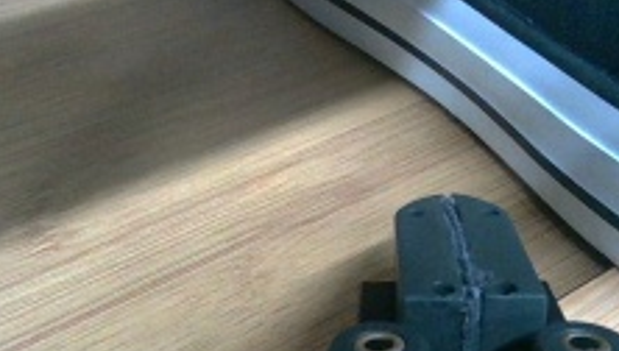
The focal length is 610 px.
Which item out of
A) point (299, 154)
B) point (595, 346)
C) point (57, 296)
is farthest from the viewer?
point (299, 154)

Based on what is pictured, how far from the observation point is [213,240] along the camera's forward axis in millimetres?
123

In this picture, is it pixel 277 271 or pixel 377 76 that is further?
pixel 377 76

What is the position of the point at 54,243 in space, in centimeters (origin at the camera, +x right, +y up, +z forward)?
(-5.0, -1.4, 12.6)

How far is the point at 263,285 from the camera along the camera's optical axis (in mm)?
114

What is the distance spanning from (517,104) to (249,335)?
0.218 feet

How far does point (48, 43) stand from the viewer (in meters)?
0.17

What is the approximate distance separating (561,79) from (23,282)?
0.11m

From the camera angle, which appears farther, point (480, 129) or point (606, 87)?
point (480, 129)

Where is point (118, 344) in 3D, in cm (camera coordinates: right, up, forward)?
(-3.3, -3.0, 10.9)

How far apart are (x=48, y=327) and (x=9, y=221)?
0.03 meters

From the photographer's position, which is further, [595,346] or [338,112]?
[338,112]

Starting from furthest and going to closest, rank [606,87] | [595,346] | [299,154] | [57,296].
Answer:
[299,154]
[57,296]
[606,87]
[595,346]

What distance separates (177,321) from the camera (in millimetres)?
111

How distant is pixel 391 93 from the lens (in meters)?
0.15

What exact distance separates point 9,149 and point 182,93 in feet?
0.13

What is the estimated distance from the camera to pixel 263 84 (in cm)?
15.6

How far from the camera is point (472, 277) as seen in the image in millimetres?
75

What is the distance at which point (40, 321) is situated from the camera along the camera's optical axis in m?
0.11

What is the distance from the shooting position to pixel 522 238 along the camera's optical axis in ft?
0.38

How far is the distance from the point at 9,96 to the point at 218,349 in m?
0.09

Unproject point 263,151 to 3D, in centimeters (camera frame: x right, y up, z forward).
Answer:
(-1.0, 0.5, 13.9)

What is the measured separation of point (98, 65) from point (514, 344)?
0.13 metres
